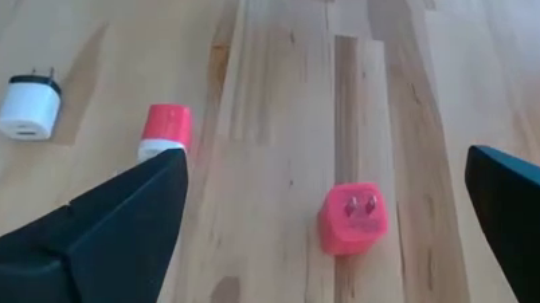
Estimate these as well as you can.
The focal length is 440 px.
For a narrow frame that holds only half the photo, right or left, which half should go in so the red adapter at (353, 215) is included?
right

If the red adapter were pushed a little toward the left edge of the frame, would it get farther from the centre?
no

